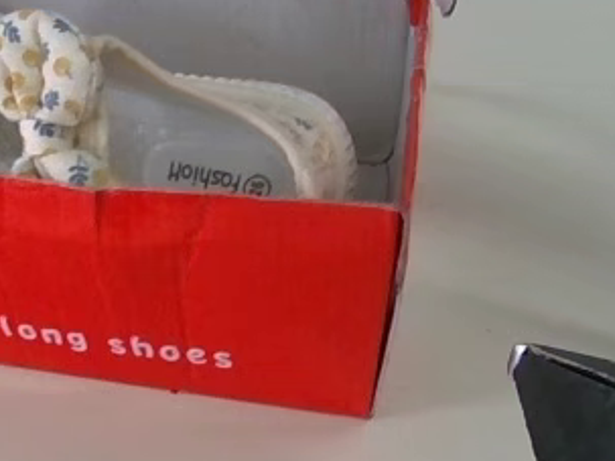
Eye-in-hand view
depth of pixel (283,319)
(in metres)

0.228

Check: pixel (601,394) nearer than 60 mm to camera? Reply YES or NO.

NO

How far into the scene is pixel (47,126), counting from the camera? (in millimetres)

237

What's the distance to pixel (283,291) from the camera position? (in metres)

0.222

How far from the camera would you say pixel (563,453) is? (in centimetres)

9.5

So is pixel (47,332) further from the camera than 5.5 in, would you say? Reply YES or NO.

YES

